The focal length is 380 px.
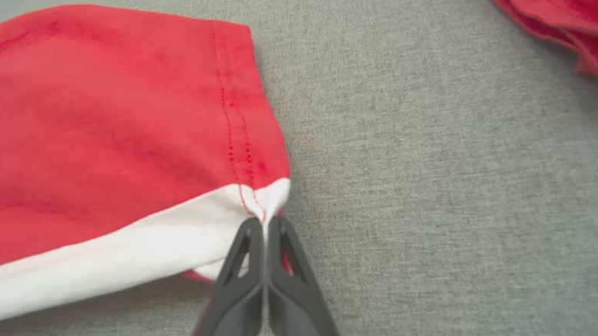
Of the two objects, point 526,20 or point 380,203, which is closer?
point 380,203

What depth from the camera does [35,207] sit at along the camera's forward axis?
13.6cm

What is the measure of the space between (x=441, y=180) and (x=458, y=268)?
32 millimetres

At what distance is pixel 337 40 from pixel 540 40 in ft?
0.282

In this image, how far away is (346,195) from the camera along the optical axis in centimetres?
14.4

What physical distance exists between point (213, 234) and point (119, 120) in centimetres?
6.2

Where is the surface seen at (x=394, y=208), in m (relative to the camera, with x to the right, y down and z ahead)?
(0.033, 0.015, 0.138)

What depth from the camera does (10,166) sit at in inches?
5.51

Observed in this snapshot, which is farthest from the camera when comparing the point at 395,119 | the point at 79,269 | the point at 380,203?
the point at 395,119

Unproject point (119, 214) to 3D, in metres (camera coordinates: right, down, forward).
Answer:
(-0.064, 0.017, 0.128)

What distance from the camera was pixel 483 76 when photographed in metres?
0.166

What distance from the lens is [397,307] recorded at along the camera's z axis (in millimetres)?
120

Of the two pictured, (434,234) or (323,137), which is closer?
(434,234)

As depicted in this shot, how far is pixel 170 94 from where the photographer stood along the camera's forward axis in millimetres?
153

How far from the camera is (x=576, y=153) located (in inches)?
5.48

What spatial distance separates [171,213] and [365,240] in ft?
0.220

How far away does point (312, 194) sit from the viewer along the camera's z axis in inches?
5.76

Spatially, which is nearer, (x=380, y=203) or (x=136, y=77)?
(x=380, y=203)

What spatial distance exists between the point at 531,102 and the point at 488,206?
0.050 m

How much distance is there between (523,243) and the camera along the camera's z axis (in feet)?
0.410

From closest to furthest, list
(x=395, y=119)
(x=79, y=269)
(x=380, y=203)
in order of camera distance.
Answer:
(x=79, y=269), (x=380, y=203), (x=395, y=119)

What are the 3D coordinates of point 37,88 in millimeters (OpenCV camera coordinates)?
(-111, -34, 150)

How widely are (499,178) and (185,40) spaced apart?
14.2 centimetres
